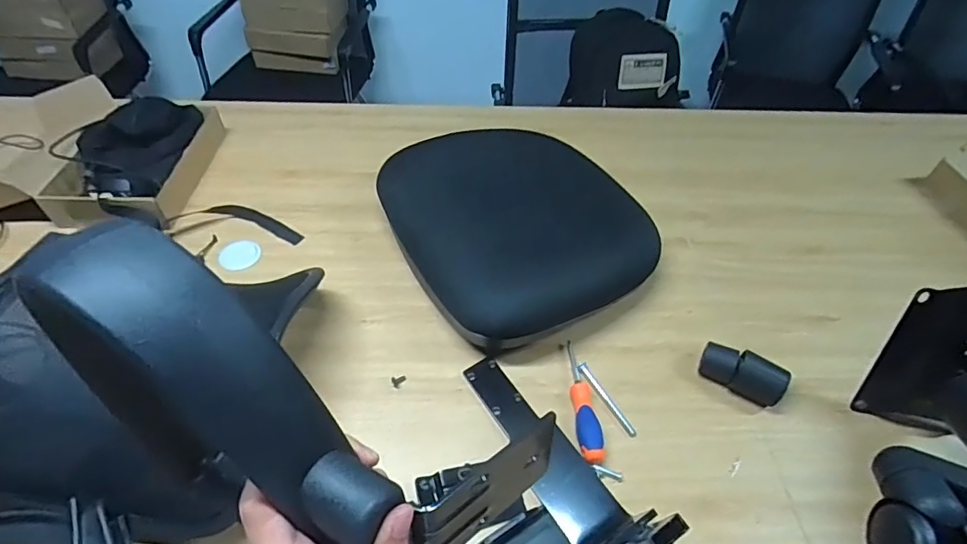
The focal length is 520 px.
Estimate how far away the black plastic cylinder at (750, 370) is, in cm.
72.1
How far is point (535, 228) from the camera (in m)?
0.802
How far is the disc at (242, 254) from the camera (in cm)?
88.5
